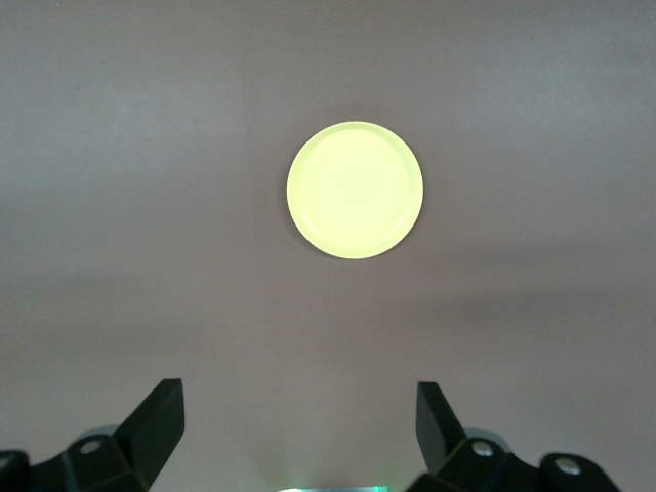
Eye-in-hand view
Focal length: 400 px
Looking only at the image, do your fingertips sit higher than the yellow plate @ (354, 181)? no
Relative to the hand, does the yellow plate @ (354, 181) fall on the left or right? right
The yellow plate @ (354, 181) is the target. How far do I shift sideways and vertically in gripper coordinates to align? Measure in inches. right by 1.8 inches, then up by 4.1 inches
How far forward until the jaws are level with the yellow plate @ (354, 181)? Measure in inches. around 15.5 inches
